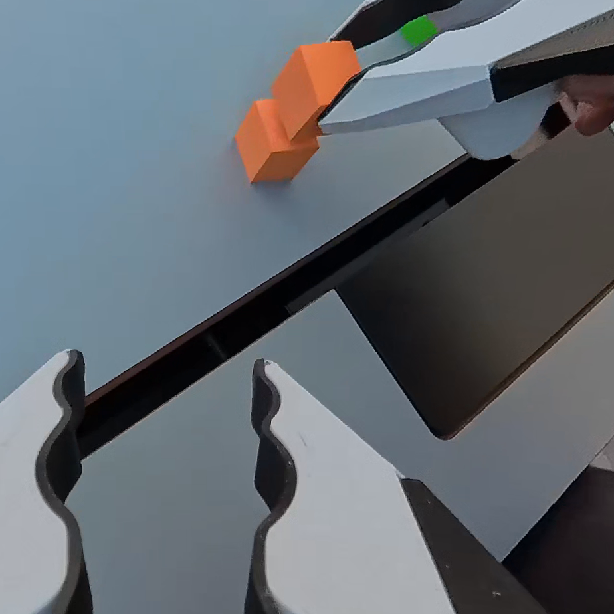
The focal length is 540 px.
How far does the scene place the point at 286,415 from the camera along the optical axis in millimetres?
109

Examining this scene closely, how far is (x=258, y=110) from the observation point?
0.260 meters

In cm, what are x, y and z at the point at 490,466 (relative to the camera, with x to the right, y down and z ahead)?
(9.0, 8.4, 29.1)

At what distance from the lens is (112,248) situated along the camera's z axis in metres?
0.229

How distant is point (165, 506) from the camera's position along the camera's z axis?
19.9cm

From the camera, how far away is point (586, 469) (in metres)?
0.328

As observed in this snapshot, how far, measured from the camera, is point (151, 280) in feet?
0.764

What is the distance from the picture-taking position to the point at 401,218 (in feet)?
1.091

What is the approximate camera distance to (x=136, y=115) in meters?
0.259

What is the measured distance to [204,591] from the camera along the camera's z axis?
19.5 cm
